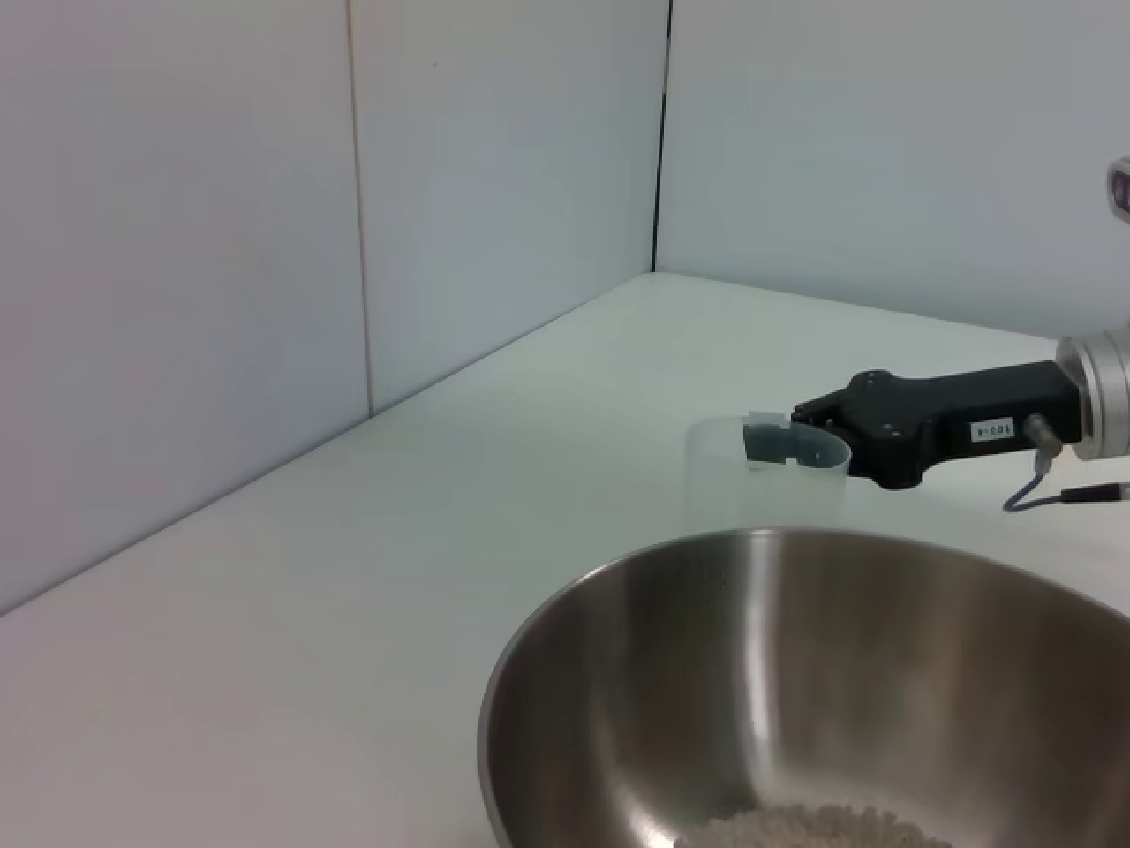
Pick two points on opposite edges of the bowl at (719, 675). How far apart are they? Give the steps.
Actual span ≈ 9.7 cm
Opposite edges: (804, 530), (804, 802)
Span in the image = 802 - 530 = 272 px
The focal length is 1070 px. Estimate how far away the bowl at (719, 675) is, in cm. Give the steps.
Distance from the camera = focal length × actual span / span in the image = 1070 × 9.7 / 272 = 38.2 cm
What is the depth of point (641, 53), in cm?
87.5
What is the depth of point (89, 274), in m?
0.482
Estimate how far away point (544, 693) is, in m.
0.347
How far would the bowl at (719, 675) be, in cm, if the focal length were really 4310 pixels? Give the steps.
Distance from the camera = focal length × actual span / span in the image = 4310 × 9.7 / 272 = 153.7 cm
